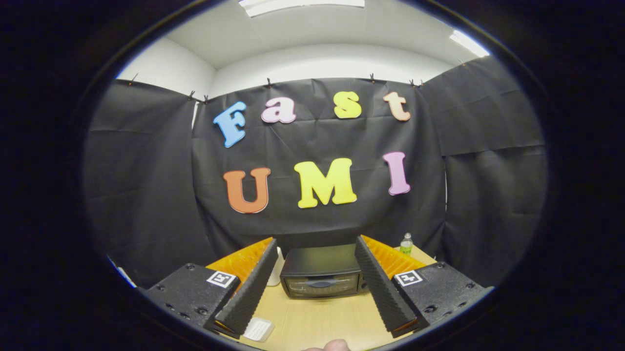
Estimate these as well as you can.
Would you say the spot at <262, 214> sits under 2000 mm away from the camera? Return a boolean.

true

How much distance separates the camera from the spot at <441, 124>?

about 917 mm

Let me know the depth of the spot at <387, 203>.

about 906 mm

